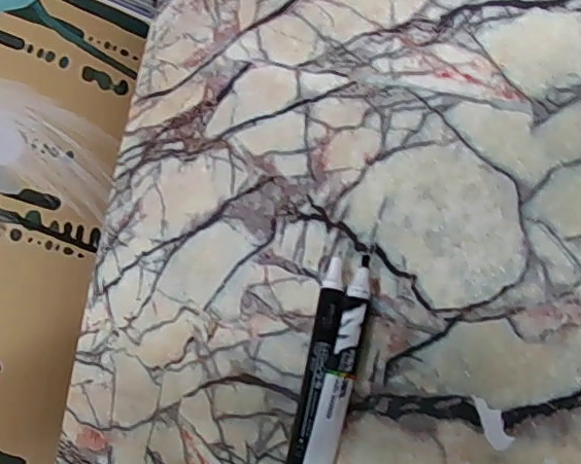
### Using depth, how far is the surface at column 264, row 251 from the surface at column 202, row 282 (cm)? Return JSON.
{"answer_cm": 7.2}

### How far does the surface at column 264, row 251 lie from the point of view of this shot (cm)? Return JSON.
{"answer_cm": 47.9}

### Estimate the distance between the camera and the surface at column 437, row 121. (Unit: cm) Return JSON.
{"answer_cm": 38.5}

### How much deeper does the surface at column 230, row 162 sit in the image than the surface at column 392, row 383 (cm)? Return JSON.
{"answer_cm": 18.9}

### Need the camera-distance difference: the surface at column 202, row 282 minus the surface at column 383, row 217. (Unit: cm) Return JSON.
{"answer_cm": 12.7}

